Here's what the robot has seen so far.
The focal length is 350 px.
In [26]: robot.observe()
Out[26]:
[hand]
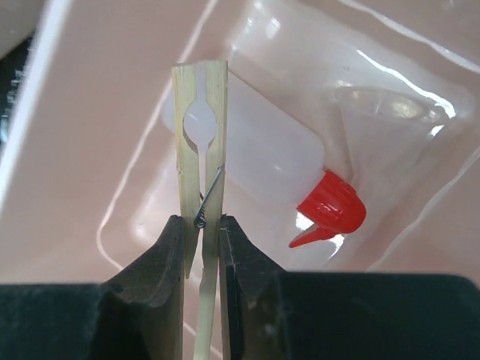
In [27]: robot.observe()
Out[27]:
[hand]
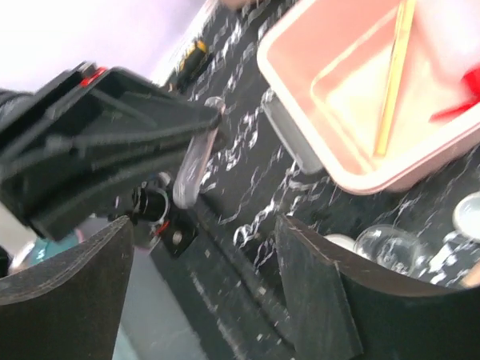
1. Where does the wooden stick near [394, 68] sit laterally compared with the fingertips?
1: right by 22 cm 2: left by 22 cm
1: right by 22 cm
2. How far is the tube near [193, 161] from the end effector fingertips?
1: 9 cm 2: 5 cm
2: 5 cm
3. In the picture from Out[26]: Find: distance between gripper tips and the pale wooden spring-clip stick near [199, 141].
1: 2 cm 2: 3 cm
2: 3 cm
